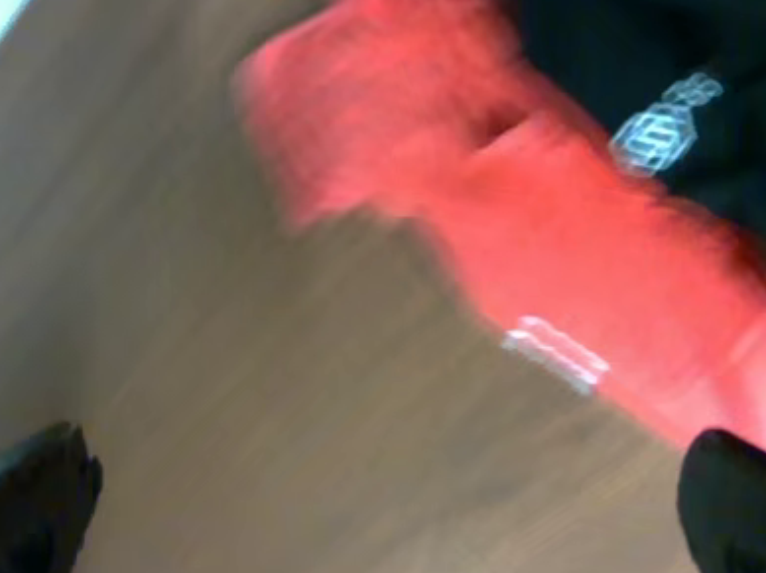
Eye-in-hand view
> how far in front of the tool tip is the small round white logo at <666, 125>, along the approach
About 17.0 cm, forward only.
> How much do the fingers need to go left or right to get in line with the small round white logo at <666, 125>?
Approximately 10.8 cm right.
